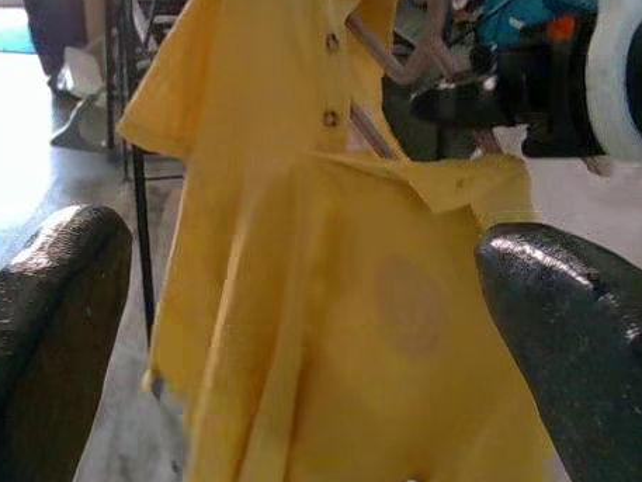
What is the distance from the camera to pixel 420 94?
1.021ft

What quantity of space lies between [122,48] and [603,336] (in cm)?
93.2

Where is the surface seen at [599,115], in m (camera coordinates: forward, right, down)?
(0.240, 0.114, -0.052)

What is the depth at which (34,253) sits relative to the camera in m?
0.073

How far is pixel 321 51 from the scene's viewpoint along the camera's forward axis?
35.7 centimetres

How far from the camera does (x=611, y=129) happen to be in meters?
0.239

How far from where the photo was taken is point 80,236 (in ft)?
0.263

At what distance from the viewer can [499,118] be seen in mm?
274

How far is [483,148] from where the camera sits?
32.0 centimetres

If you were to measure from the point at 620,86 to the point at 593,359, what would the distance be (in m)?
0.193

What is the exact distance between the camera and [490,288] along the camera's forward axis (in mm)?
101

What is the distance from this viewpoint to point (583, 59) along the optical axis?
23.8 cm

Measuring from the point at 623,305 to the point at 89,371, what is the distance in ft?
0.228

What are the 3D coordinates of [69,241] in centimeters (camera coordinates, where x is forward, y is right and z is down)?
(7.7, -3.5, 0.0)

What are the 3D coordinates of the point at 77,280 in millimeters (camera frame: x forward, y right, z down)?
(72, -32, 5)

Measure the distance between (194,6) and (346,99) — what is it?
144 mm

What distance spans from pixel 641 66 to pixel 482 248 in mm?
168

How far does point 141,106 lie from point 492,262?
16.08 inches
